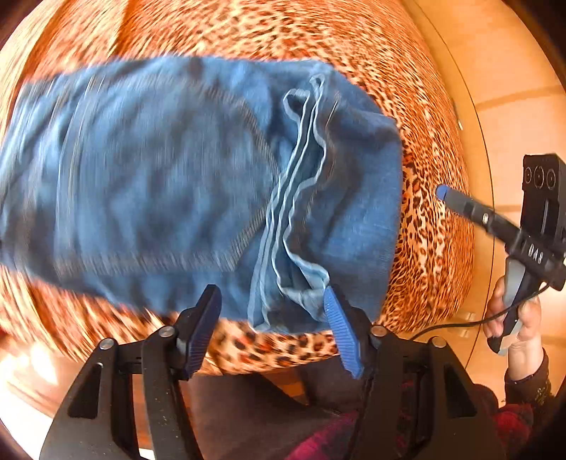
[request] Checking: how far is the surface at (227,311) from my camera right now? Give it in cm. Digits only.
[reply] 15.2
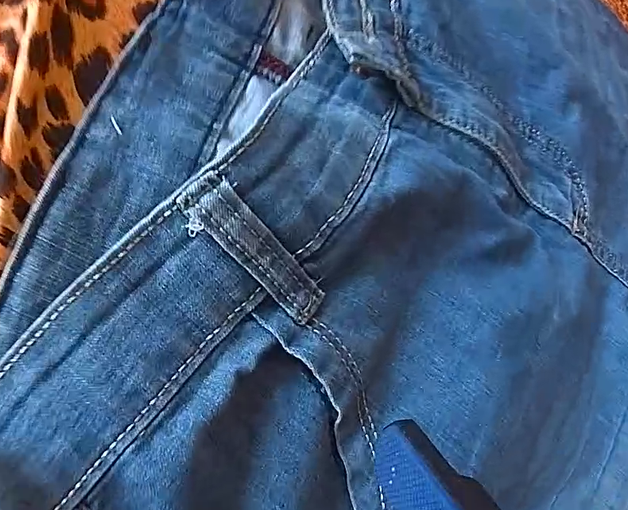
[request] Checking: how far is the surface at (180,373) from my camera right now? Give it in cm. Digits only.
[reply] 11.7
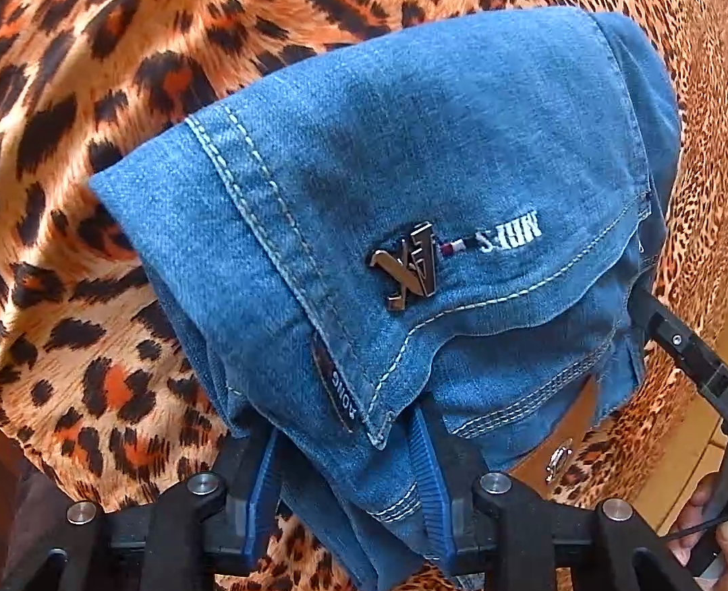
[request] Checking: how far is the surface at (98,277) from my camera right now? Give it in cm. Digits only.
[reply] 9.6
